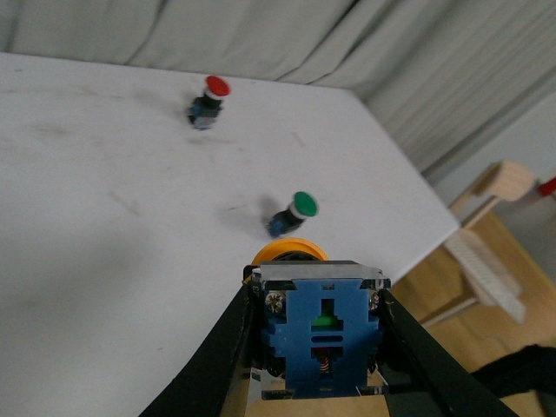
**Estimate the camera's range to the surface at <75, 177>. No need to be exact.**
37 cm.

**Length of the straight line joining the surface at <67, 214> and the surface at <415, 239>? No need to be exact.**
62 cm.

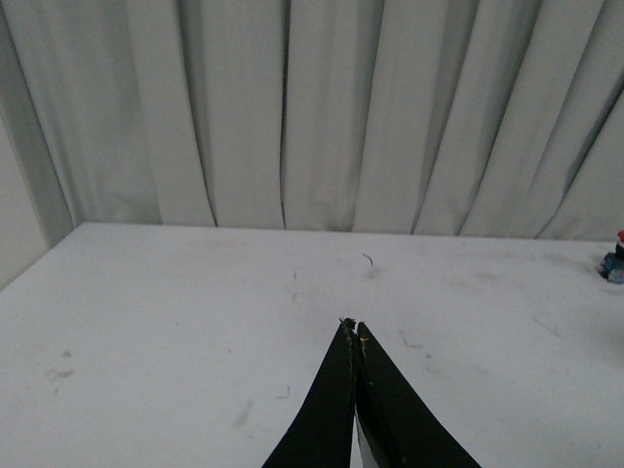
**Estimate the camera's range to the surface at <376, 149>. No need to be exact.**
58 cm.

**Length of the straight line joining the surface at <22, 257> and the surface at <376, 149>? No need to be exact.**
55 cm.

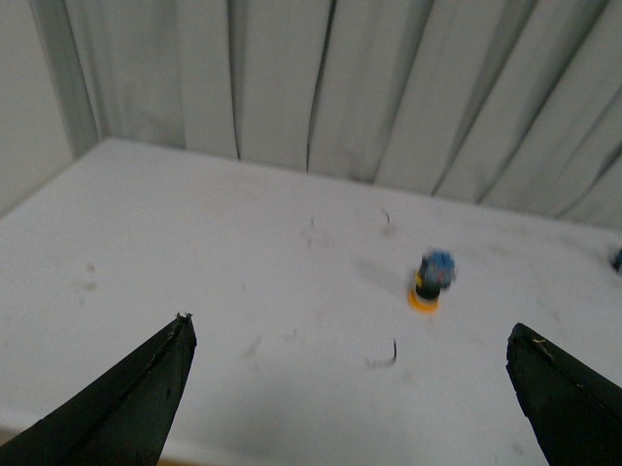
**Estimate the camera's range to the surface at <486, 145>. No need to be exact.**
60 cm.

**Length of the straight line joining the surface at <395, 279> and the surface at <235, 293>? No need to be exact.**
21 cm.

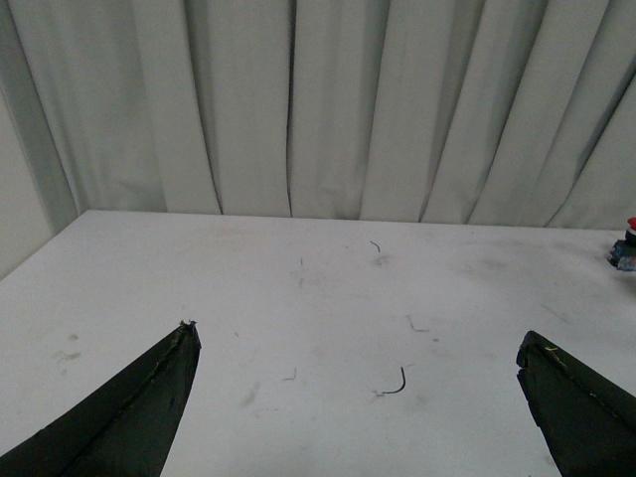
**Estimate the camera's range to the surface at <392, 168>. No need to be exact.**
62 cm.

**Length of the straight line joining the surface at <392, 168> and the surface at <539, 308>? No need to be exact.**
29 cm.

